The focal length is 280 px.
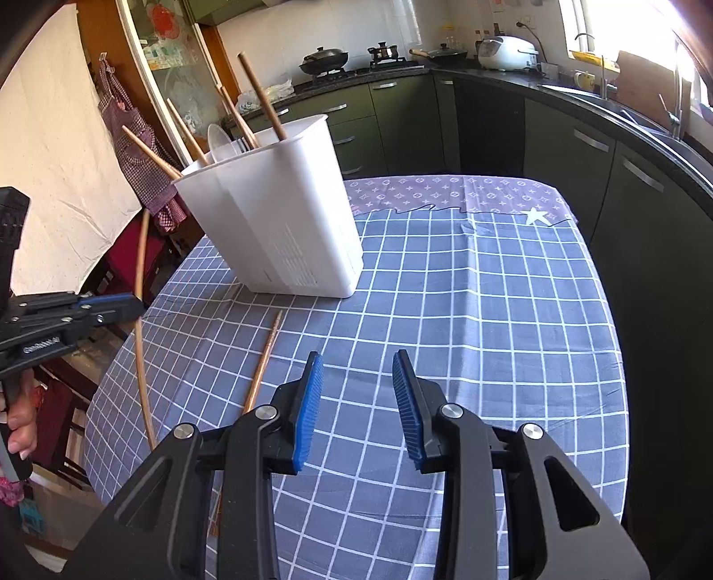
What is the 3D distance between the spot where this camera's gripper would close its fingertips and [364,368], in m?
0.087

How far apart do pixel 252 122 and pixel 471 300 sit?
1.706 meters

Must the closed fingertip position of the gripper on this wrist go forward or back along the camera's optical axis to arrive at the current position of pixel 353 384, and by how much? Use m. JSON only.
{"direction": "forward", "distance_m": 0.076}

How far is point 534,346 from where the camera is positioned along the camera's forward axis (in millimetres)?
183

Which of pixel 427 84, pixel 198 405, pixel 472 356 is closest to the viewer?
pixel 472 356

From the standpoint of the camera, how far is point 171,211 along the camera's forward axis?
1.117 meters

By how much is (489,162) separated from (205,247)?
1.227m

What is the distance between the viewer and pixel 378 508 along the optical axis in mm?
140

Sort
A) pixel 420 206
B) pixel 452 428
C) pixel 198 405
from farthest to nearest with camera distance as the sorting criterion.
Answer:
pixel 420 206 → pixel 198 405 → pixel 452 428

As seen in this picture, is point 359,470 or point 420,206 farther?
point 420,206

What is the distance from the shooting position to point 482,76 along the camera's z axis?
2.461ft

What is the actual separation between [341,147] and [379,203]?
1441 millimetres

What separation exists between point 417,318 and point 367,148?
64.93 inches

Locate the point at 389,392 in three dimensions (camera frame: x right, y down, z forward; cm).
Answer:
(2.6, 7.3, 19.5)

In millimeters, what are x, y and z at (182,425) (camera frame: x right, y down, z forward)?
(-52, 40, 65)

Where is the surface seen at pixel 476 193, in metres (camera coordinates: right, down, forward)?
(0.167, -0.137, 0.332)

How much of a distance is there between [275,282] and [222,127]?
1630mm

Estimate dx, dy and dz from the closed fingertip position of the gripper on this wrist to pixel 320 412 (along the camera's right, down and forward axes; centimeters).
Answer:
(-2.7, 5.4, 6.7)

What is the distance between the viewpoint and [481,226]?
0.937ft

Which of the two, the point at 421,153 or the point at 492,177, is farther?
the point at 421,153

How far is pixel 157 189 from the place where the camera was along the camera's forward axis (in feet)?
3.163

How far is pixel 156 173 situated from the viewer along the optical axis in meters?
0.920

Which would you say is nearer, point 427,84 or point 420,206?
point 420,206

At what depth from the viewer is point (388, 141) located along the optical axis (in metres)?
1.549

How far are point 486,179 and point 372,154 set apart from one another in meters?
1.463

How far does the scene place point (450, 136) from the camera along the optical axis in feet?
4.558

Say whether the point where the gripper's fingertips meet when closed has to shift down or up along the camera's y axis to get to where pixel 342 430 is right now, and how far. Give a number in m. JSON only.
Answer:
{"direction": "down", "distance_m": 0.063}
